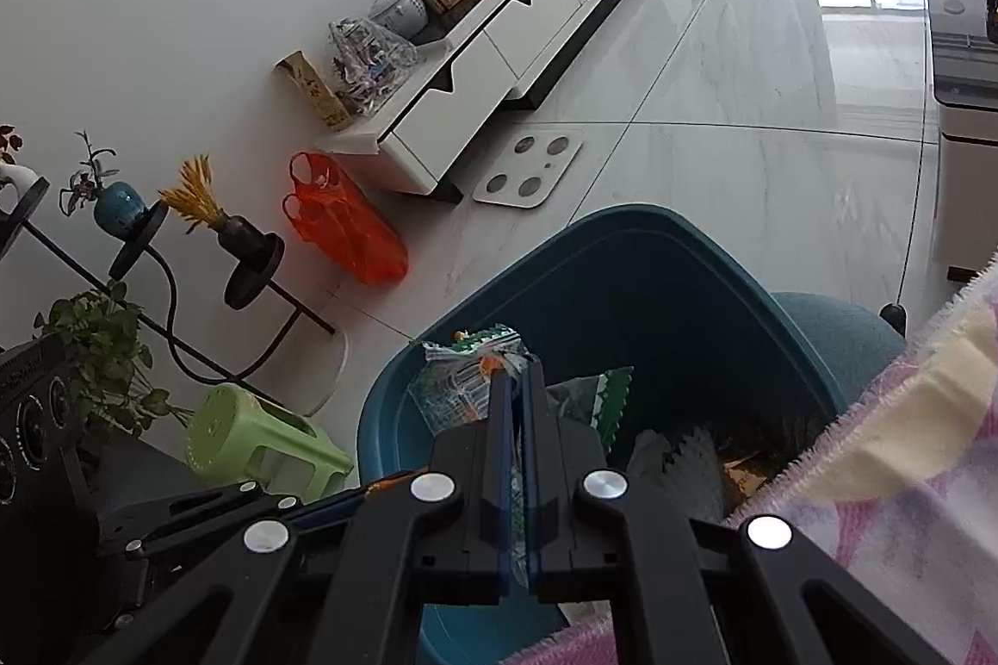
(1) Any idea how wide the orange bag is? Measure in mm. Return JSON.
Solution: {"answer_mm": 191}
(2) Quick check: how far is the green stool at x=235, y=425 from the orange bag at x=331, y=212? Measure in mm. Return JSON.
Solution: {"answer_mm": 624}
(3) Distance of the orange bag from the lens? Measure in mm. Return JSON.
Solution: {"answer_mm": 1362}
